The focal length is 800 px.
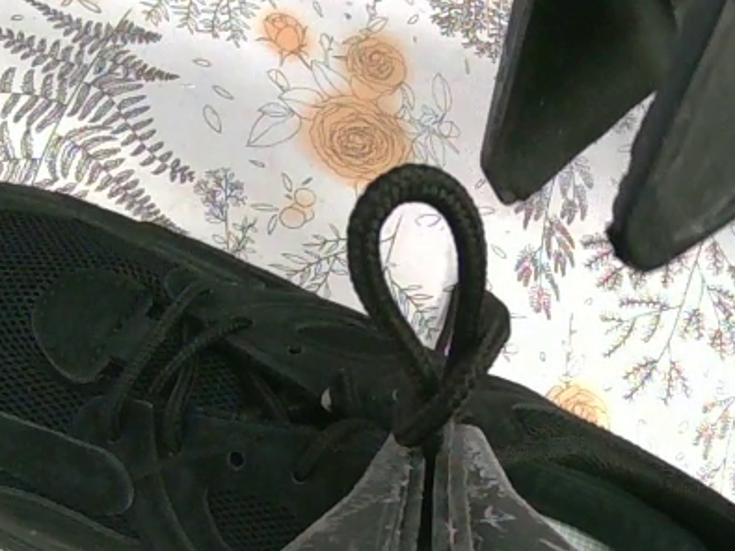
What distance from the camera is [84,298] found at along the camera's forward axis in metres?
0.198

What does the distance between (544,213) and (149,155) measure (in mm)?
160

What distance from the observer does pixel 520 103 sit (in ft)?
0.517

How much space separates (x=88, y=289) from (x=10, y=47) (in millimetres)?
151

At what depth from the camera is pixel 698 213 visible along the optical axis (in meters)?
0.122

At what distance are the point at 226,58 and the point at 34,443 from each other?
19.0 centimetres

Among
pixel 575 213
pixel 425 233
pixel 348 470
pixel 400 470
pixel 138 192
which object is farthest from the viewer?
pixel 575 213

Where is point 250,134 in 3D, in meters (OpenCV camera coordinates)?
(-0.044, -0.053, 0.320)

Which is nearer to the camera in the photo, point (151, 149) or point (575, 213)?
point (151, 149)

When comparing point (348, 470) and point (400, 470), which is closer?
point (400, 470)

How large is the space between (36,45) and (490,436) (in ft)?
0.763

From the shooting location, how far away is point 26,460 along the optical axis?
0.192 metres

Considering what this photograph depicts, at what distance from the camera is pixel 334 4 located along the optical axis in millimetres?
361

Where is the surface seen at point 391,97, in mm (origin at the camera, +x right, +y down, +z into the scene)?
(11, -74, 347)

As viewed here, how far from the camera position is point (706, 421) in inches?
12.45

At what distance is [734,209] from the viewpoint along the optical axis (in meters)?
0.125

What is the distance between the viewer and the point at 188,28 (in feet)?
1.097

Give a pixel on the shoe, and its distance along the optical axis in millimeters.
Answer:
(32, 369), 192 millimeters
